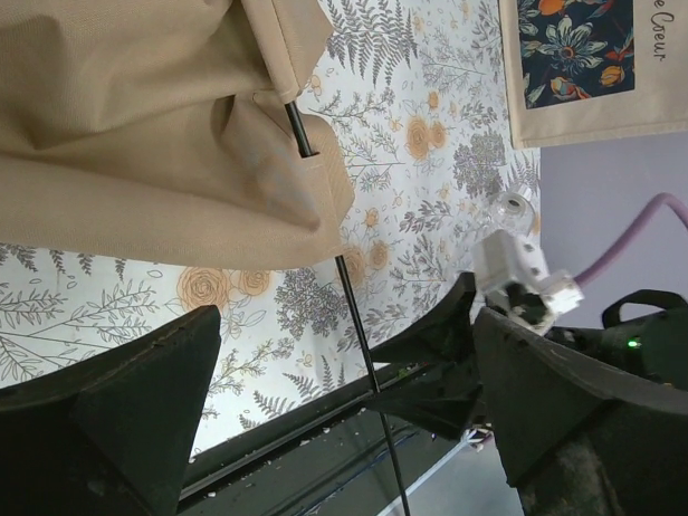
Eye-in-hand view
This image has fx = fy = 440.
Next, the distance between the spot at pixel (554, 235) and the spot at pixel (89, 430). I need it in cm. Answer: Just about 83.8 centimeters.
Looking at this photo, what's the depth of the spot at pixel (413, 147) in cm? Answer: Close to 46.8 centimeters.
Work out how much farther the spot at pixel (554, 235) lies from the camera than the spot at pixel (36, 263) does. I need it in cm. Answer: The spot at pixel (554, 235) is 56.4 centimeters farther back.
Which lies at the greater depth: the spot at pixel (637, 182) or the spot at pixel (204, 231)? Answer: It would be the spot at pixel (637, 182).
